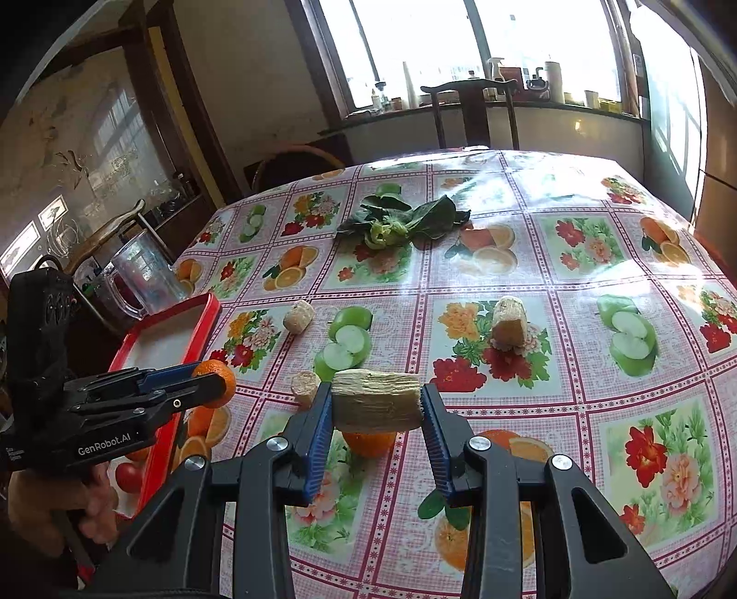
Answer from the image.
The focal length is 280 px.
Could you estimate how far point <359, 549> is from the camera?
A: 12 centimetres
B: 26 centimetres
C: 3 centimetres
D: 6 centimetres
A

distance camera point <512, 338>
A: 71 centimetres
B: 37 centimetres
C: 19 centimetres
C

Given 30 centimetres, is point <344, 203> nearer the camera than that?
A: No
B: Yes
A

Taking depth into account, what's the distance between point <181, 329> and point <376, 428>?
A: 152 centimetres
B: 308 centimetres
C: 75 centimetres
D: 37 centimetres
D

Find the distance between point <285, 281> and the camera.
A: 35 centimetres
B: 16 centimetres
A

